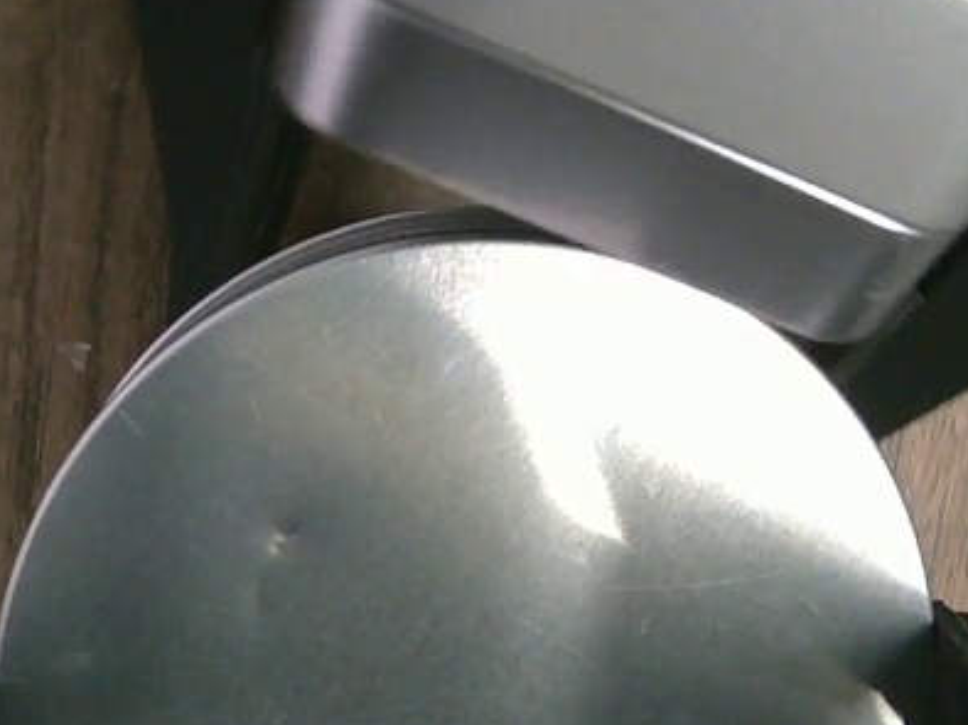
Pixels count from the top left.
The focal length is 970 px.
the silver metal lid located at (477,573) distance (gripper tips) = 1.9 cm
